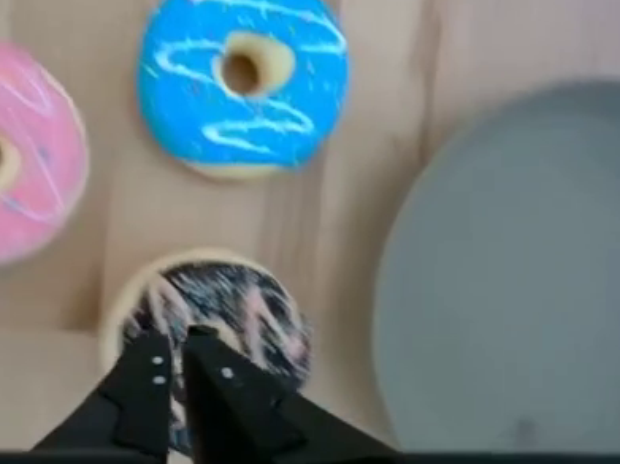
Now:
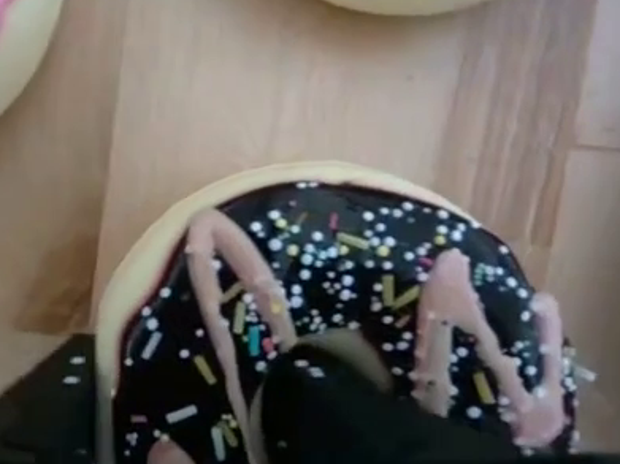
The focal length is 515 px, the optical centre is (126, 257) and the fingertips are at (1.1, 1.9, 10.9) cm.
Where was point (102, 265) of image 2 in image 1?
[104, 298]
